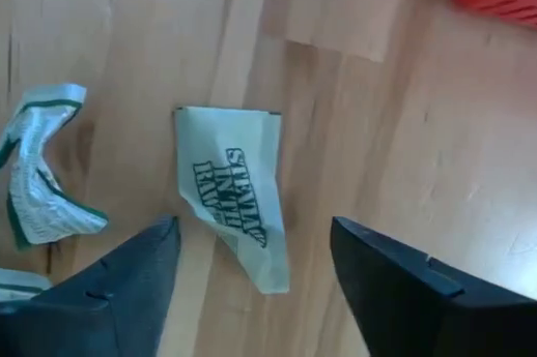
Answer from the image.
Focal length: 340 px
With the packet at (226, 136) as the goal, is the required motion of the red basket at (518, 3) to the left or to the right in the image? Left.
After the gripper moves 3 centimeters in its pointing direction, are the fingertips short of the point level with the red basket at (518, 3)? (yes/no) No.
robot gripper, reach the red basket at (518, 3): which vertical image direction? Up.
